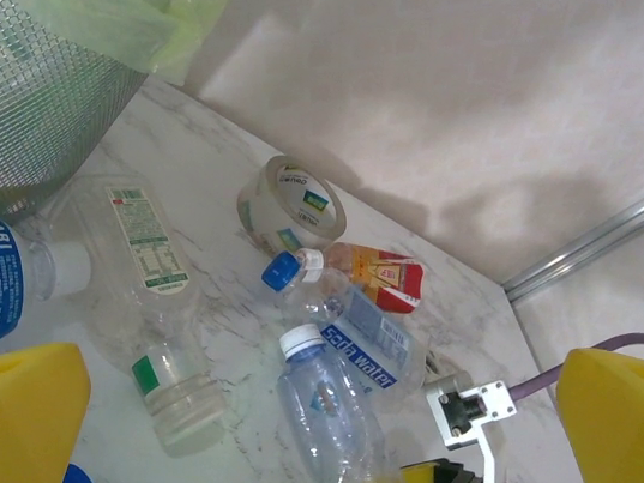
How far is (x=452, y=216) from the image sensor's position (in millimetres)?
711

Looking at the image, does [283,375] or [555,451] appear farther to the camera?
[555,451]

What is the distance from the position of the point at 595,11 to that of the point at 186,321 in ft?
1.686

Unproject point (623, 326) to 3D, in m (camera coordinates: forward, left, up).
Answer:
(0.711, -0.454, -0.128)

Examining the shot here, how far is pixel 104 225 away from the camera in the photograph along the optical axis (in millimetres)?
268

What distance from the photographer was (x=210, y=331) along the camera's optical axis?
1.144 ft

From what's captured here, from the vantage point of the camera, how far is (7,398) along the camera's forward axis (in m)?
0.073

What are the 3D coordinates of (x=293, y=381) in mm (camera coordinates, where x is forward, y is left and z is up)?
(348, 21, -103)

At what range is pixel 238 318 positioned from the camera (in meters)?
0.374

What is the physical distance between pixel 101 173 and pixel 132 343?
6.26 inches

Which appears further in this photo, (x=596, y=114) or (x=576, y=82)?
(x=596, y=114)

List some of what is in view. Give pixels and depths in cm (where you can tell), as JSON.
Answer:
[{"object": "tape roll", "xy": [289, 197]}, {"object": "red-label bottle", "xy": [381, 279], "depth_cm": 44.4}, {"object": "white-label bottle", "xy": [145, 287], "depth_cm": 26.1}]

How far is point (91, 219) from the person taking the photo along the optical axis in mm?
268

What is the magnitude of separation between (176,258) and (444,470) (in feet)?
0.754

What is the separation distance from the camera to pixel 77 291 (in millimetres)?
266

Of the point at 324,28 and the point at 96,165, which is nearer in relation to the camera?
the point at 96,165

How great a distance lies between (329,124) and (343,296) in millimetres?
253

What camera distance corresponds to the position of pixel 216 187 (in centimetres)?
44.9
